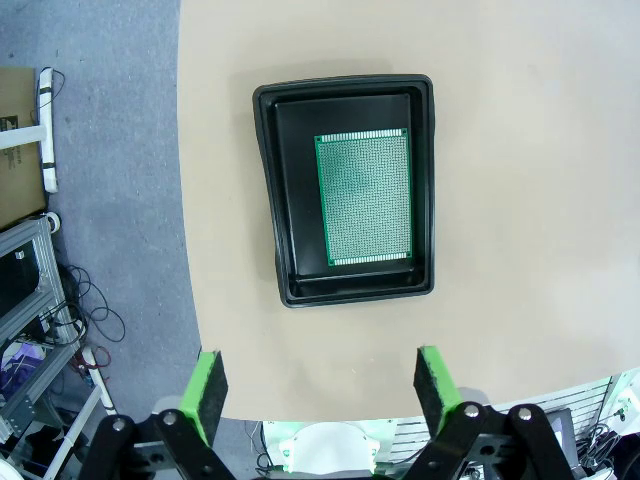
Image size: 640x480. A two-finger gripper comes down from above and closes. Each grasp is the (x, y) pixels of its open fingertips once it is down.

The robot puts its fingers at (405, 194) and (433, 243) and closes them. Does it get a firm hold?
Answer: No

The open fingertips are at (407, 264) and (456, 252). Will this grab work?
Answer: No

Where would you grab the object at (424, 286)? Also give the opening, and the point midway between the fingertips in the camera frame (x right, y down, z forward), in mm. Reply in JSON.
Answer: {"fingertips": [[399, 188], [436, 186]], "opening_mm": 34, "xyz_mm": [86, -50, 304]}

